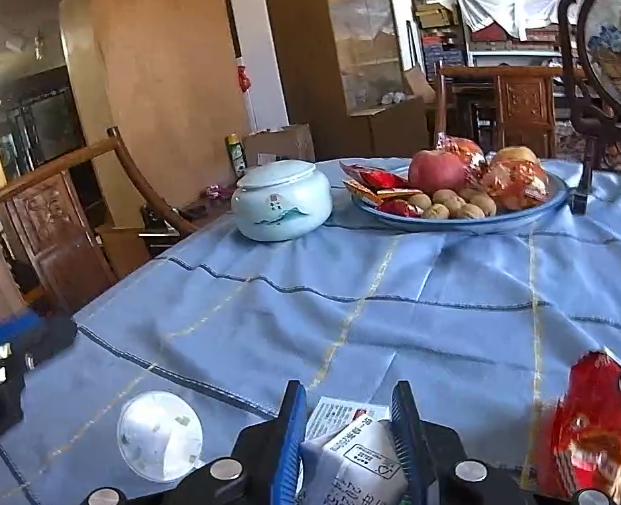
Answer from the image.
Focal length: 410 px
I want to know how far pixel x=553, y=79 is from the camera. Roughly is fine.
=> 96 cm
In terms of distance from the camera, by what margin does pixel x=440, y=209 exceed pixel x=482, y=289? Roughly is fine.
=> 13 cm
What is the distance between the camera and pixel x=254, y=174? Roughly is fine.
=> 54 cm
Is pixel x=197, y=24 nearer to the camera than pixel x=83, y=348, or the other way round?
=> pixel x=83, y=348
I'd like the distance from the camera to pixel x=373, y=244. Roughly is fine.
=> 47 cm
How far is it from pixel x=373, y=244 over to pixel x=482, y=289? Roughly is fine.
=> 16 cm
